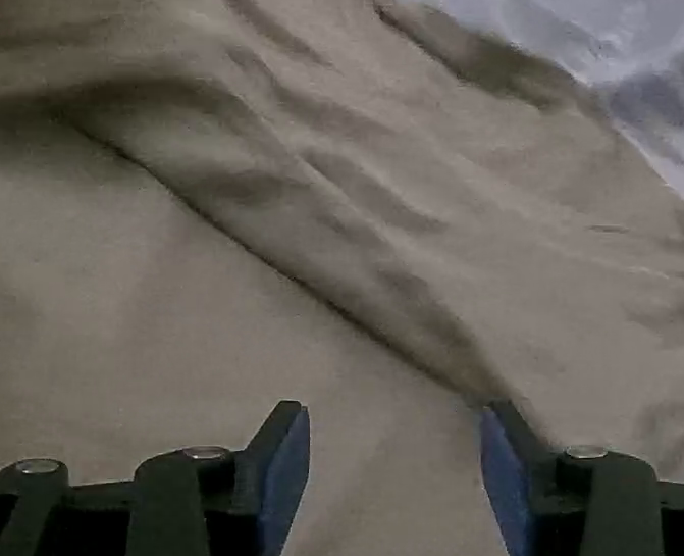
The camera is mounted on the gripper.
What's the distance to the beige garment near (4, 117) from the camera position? 246 millimeters
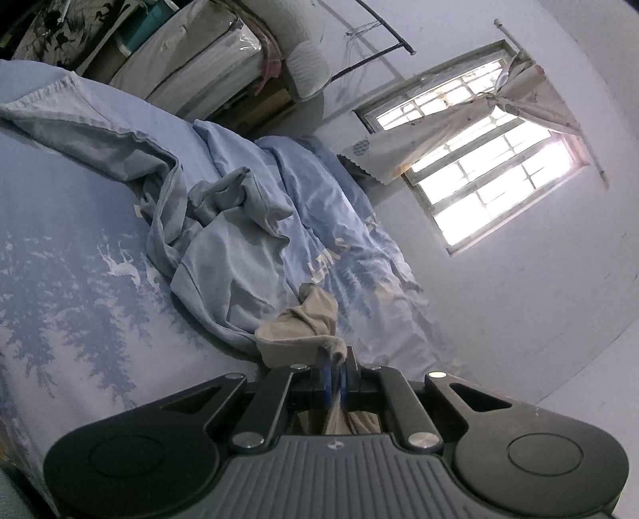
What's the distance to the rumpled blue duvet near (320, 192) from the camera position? 1063 millimeters
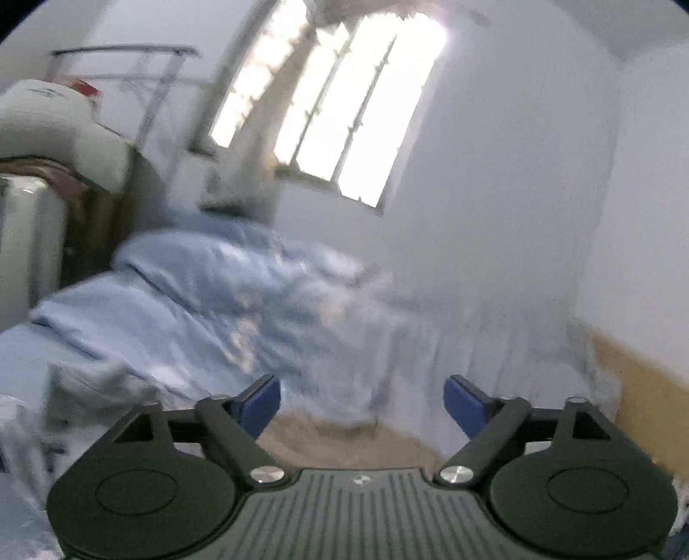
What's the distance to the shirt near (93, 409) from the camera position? 304 millimeters
